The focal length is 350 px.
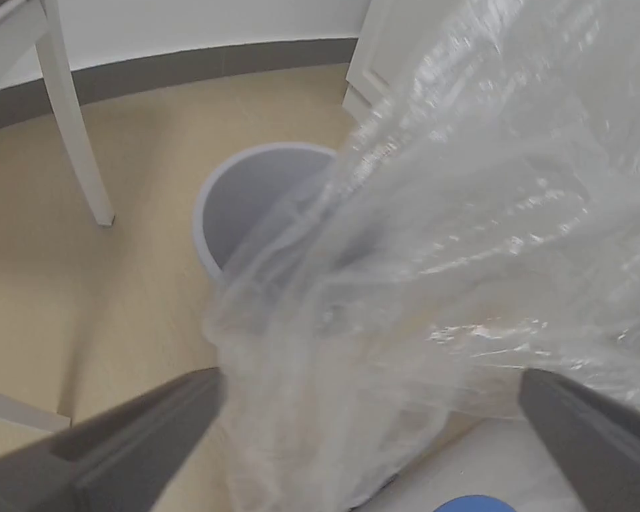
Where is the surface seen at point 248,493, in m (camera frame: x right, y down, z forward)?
(-0.096, 0.301, 0.396)

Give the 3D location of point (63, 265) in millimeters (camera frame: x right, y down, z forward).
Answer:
(-420, 27, 503)

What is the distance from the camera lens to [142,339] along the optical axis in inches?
18.91

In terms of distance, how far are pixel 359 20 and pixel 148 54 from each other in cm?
60.9

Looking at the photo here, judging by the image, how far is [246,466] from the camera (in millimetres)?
417

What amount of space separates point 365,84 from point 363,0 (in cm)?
33.7

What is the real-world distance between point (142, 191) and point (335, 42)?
2.323 ft

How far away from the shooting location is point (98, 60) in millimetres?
616

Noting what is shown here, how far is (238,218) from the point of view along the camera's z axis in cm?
44.2

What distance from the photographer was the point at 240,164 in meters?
0.38

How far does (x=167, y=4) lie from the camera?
0.59 m

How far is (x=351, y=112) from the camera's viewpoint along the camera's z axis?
0.85 metres

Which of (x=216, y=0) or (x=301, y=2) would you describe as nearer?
(x=216, y=0)

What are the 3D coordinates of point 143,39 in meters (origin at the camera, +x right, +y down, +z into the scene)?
(-0.409, -0.461, 0.636)

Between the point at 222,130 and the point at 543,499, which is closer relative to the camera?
the point at 543,499

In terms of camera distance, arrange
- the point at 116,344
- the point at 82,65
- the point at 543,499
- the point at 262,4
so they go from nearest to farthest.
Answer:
the point at 543,499
the point at 116,344
the point at 82,65
the point at 262,4

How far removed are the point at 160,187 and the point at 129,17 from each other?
1.240 feet

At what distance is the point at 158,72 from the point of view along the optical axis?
2.368 ft

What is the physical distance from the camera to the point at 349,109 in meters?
0.85

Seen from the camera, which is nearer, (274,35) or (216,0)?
(216,0)

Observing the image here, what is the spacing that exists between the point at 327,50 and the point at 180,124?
1.674 ft

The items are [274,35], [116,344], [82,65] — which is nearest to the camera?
[116,344]

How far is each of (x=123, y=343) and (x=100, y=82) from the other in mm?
585
